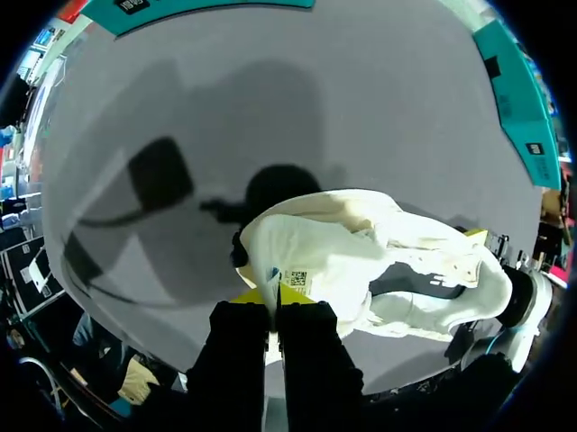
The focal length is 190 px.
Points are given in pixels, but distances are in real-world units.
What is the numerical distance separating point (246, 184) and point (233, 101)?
0.282 feet

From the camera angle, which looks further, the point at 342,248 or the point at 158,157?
the point at 158,157

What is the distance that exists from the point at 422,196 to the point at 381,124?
0.09m

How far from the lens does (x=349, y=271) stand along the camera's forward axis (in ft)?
0.46

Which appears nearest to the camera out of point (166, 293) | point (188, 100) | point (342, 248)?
point (342, 248)

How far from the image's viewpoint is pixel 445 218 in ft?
0.57

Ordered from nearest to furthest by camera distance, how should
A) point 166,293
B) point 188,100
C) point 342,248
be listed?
point 342,248
point 188,100
point 166,293

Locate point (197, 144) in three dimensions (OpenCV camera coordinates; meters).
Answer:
(-0.083, -0.070, 0.168)

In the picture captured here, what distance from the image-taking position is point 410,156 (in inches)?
6.45

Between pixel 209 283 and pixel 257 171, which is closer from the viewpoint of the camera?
pixel 257 171

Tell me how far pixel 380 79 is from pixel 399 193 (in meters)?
0.13

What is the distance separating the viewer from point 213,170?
0.17 m

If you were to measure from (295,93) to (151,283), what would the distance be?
0.28 metres

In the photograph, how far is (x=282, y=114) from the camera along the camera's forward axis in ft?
0.53

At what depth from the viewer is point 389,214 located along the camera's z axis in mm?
156

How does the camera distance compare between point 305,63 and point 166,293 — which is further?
point 166,293

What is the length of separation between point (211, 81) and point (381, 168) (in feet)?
0.65

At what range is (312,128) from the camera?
163 mm

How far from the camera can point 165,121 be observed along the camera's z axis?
16.3cm

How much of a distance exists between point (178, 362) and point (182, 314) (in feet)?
0.46

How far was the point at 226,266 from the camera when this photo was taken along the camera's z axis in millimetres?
188

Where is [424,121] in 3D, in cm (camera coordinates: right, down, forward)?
(16.5, -10.8, 15.5)

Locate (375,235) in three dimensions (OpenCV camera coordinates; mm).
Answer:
(82, 18, 153)
